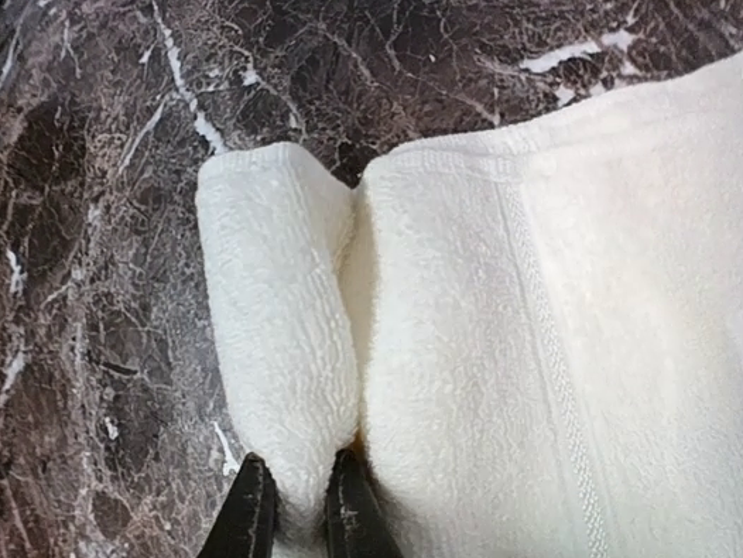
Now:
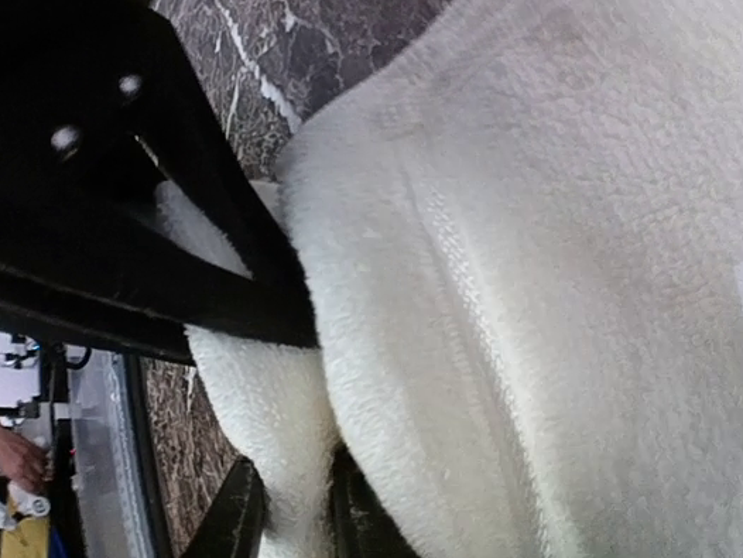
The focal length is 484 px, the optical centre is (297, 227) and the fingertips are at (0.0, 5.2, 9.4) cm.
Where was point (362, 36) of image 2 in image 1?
[333, 128]
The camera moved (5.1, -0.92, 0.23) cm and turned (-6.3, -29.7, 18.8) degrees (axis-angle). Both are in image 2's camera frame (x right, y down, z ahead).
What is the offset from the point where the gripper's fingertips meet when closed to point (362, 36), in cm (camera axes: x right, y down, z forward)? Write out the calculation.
Match in image 1: (333, 128)
Lens distortion: small
With the camera's turn undone = (333, 128) rotated by (6.3, 29.7, -18.8) degrees = (568, -8)
Shift in x = 568 - 362 = 206 px
Pixels from centre = 568 - 297 = 271 px
Depth = (focal length * move right - pixels from centre * move ahead) / shift = (484 * 5.1 - 271 * 0.23) / 206 = (2468.4 - 62.33) / 206 = 2406.07 / 206 = 11.7 cm
Right of the camera: about 1.7 cm
Down from the camera: about -4.9 cm
Offset = (right, down, depth) - fingertips = (1.7, -4.9, 11.7) - (0.0, 5.2, 9.4) = (1.7, -10.1, 2.3) cm
Between the fingers? no
